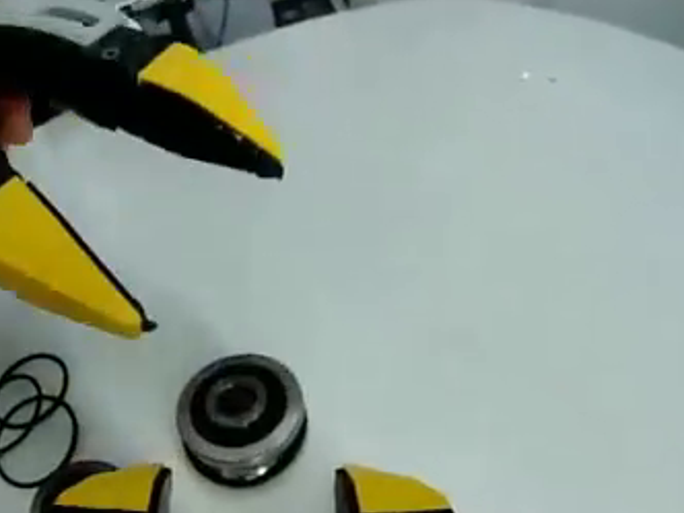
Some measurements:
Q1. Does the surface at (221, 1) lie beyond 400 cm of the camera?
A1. No

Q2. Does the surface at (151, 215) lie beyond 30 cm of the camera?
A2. No

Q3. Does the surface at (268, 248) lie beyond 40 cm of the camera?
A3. No

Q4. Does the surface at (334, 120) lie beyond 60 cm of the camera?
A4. No

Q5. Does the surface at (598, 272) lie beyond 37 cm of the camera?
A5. No

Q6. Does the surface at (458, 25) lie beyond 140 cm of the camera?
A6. No

